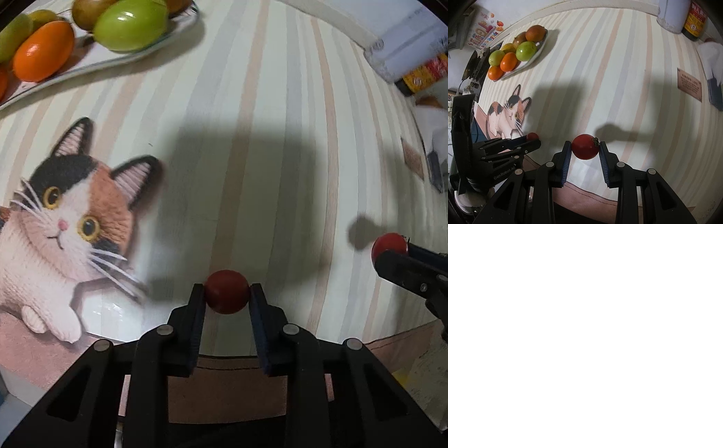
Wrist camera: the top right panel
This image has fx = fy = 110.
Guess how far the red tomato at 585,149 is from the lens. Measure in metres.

0.111

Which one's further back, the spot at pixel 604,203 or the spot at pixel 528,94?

spot at pixel 528,94

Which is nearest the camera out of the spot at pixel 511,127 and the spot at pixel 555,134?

spot at pixel 555,134

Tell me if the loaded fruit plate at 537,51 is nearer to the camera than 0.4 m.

Yes.

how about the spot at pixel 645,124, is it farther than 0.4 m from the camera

No.

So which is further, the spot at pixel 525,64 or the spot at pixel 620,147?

spot at pixel 525,64

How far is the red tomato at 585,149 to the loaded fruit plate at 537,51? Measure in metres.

0.238

